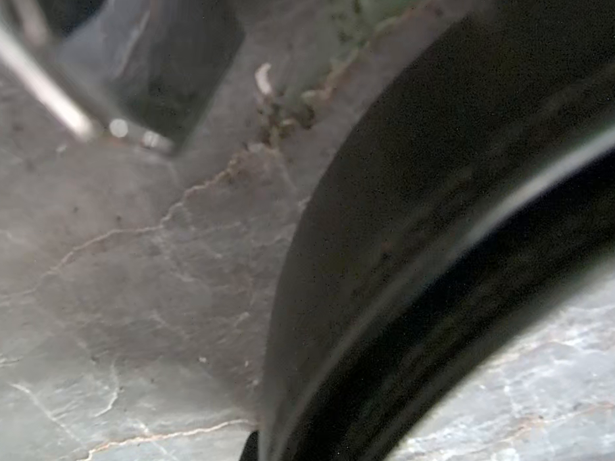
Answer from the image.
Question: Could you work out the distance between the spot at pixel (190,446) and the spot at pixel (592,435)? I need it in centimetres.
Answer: 8.8

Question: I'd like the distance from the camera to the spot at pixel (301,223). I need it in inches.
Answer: 2.8

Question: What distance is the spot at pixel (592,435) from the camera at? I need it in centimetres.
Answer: 9.7

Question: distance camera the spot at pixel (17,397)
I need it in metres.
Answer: 0.097

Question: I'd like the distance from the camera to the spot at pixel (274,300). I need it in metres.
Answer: 0.079

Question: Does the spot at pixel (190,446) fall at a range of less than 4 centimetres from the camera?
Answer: no

